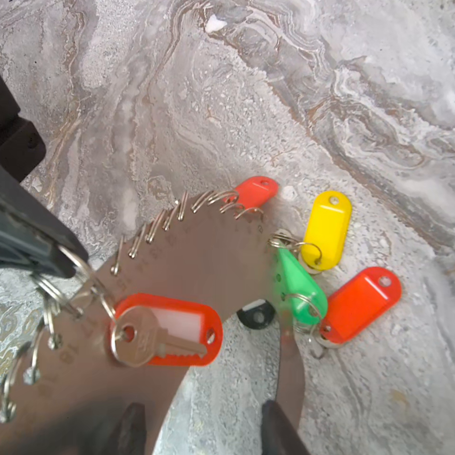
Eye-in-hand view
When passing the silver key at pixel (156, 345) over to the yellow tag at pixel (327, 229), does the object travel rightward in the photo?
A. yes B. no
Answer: A
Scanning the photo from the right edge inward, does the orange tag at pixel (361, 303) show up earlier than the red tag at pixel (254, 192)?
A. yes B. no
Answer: A
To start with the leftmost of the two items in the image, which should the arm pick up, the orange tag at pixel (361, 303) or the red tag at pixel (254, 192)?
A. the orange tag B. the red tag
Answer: B
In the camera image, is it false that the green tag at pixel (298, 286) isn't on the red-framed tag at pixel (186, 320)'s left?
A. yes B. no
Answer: B
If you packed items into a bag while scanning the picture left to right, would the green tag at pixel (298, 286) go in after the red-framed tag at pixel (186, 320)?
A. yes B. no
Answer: A
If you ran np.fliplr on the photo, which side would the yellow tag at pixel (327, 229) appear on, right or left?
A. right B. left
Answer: B
